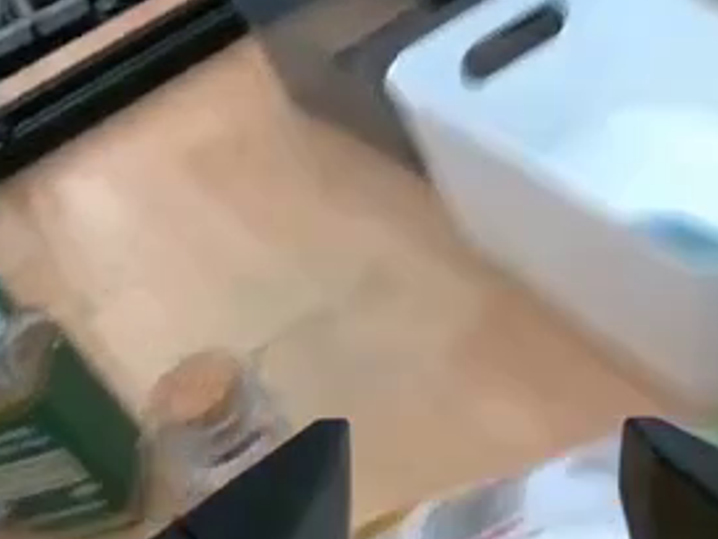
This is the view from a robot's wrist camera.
how far away is point (111, 77) from the camera in this shot
Give it in mm. No need to be exact. Format: JSON -> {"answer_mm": 622}
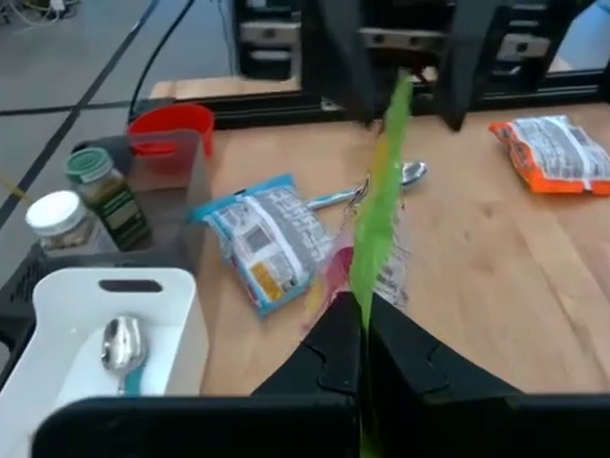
how far away is point (179, 26) from the camera in this shot
Give it in mm. No need to be exact. Format: JSON -> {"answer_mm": 3395}
